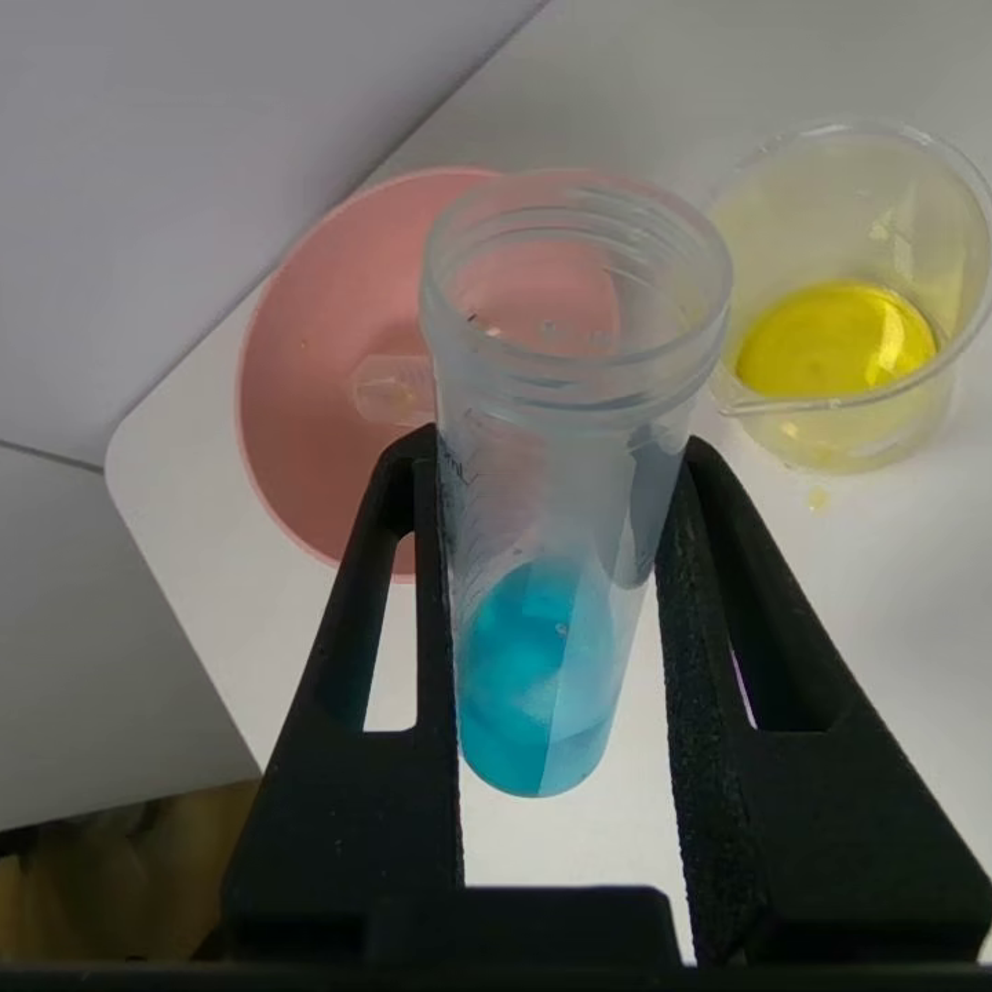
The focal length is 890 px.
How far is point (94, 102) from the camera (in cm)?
31.2
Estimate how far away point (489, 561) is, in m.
0.116
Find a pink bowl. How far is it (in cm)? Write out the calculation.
Position in the image: (334, 314)
Opposite edges: (277, 519), (398, 176)
Span in the image = √((398 − 277)² + (519 − 176)²) = 364 px
True span ≈ 13.3 cm
Depth = focal length × true span ÷ span in the image = 890 × 13.3 ÷ 364 = 32.5 cm
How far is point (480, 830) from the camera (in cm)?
35.7
